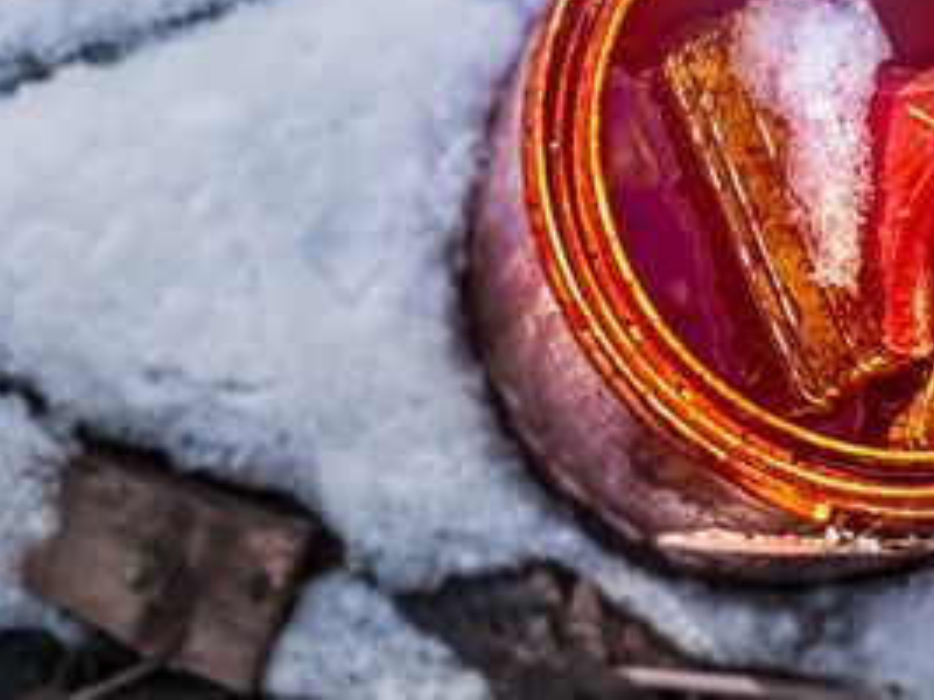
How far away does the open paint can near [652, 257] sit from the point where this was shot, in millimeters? 710 millimeters
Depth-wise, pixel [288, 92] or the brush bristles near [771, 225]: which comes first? The brush bristles near [771, 225]
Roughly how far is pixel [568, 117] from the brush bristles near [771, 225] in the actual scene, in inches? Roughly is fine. 2 inches
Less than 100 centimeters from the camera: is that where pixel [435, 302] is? Yep
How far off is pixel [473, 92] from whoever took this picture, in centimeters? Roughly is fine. 80 centimeters
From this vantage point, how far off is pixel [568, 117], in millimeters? 657 millimeters
